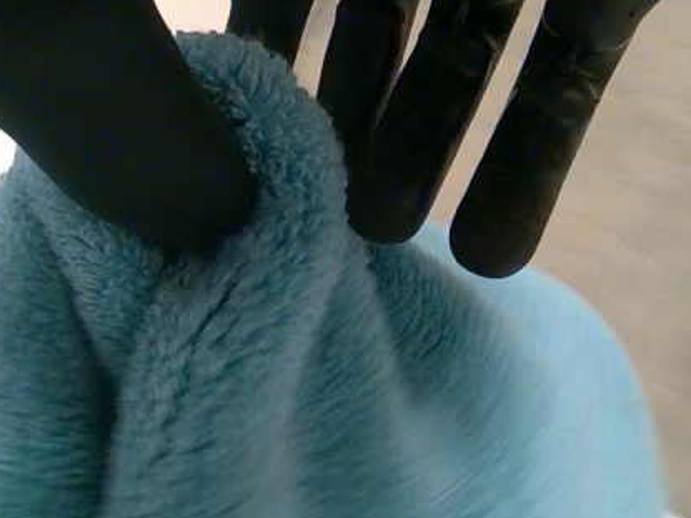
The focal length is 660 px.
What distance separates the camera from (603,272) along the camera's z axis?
0.605 meters

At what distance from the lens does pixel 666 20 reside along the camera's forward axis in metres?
0.592

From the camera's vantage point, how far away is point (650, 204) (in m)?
0.587

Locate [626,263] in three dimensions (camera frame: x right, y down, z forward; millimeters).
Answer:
(244, 4, 593)

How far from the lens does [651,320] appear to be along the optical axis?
1.896 ft

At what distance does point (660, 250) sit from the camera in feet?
1.900

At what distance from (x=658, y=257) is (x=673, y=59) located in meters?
0.171

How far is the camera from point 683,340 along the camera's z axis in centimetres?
56.2

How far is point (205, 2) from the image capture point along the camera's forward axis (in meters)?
0.740

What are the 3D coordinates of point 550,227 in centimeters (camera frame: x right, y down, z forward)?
(19.2, -3.0, 63.5)

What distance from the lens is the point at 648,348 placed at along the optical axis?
0.578m

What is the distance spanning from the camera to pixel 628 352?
0.586 m

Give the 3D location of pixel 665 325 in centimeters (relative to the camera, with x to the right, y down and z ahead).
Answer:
(26.7, 5.6, 57.1)
